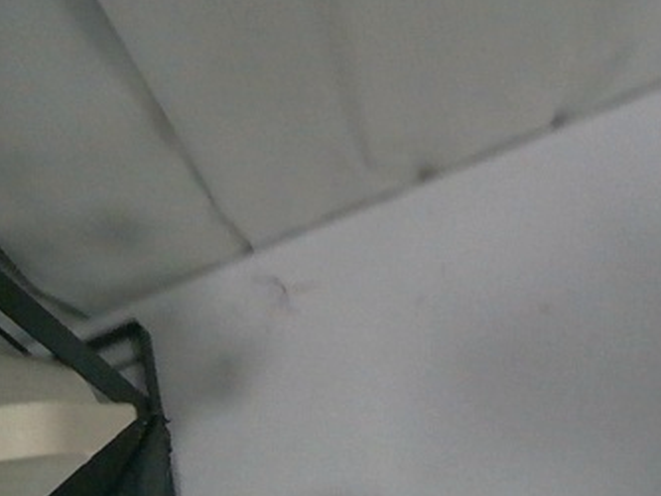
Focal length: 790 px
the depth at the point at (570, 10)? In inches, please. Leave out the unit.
14.6
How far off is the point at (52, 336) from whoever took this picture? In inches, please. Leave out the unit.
13.4
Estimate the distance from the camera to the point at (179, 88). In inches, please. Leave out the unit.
13.3
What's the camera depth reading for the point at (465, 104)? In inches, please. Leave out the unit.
16.1
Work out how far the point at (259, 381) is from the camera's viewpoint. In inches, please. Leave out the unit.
16.6
